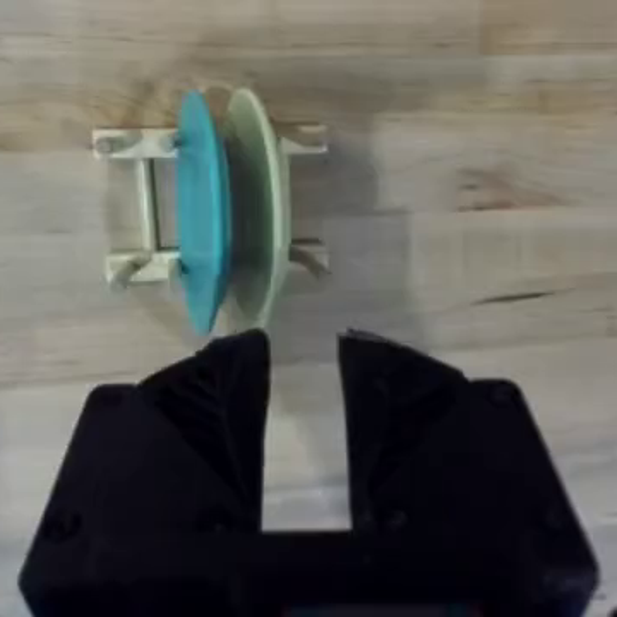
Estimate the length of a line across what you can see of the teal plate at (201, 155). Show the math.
Physical size ≈ 10.4 cm
Edges: (203, 98), (203, 333)
Apparent size = 333 - 98 = 235 px
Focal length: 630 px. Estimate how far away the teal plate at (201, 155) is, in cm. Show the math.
Depth = focal length · physical size / apparent size = 630 · 10.4 / 235 = 27.9 cm
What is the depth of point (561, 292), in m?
0.411
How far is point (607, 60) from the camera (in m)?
0.379
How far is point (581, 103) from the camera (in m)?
0.383
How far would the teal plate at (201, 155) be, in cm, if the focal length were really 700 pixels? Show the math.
Depth = focal length · physical size / apparent size = 700 · 10.4 / 235 = 31.0 cm
